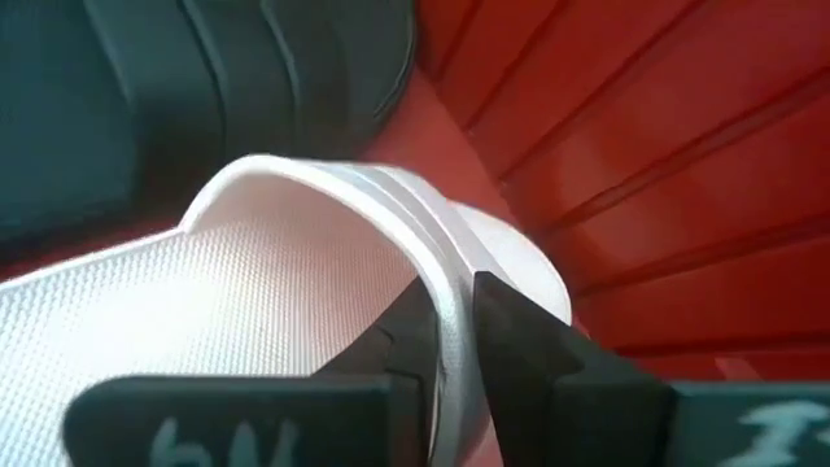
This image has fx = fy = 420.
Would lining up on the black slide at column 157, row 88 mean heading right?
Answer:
No
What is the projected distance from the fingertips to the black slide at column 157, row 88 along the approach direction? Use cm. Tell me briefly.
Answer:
Estimated 3.6 cm.
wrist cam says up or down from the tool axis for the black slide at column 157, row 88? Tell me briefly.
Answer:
It's up.
